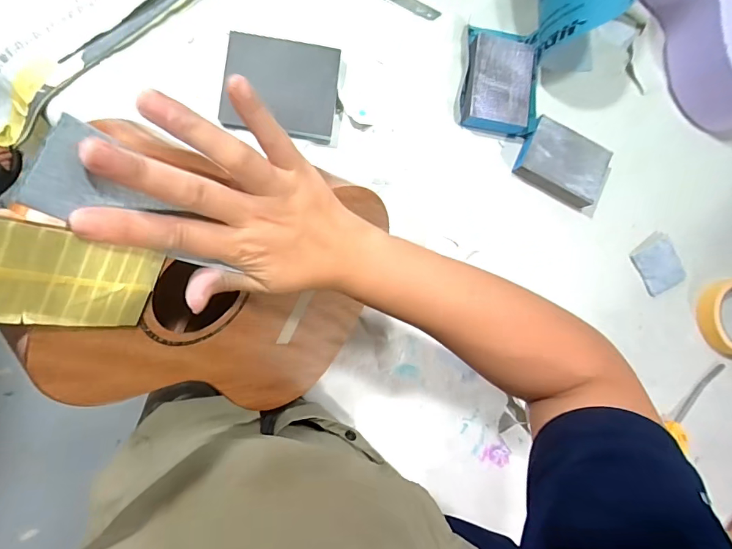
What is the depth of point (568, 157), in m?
0.484
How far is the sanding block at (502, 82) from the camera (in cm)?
49.3
